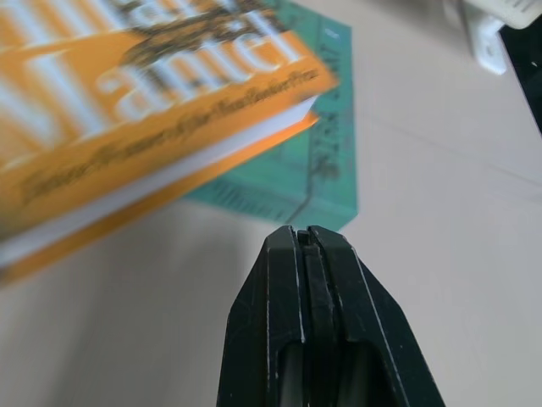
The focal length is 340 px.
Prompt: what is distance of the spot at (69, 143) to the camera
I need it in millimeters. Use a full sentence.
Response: Along the camera's viewing axis, the spot at (69, 143) is 105 mm out.

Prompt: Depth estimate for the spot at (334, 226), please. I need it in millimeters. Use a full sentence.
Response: The distance from the camera to the spot at (334, 226) comes out to 174 mm.

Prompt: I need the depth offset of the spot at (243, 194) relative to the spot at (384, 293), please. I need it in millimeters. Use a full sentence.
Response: Behind the spot at (384, 293), at a greater camera distance, sits the spot at (243, 194), by 92 mm.

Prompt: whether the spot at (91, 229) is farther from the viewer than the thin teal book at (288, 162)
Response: no

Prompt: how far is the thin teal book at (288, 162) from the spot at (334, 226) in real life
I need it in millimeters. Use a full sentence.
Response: Taking depth into account, the spot at (334, 226) and the thin teal book at (288, 162) are 42 mm apart.

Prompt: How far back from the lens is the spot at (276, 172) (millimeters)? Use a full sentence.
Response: The estimated depth of the spot at (276, 172) from the camera is 156 mm.

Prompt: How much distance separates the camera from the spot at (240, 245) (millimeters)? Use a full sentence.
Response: The spot at (240, 245) is at a depth of 165 mm.

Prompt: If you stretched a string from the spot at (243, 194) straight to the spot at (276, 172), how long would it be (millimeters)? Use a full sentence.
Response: The spot at (243, 194) and the spot at (276, 172) sit about 19 mm from each other.

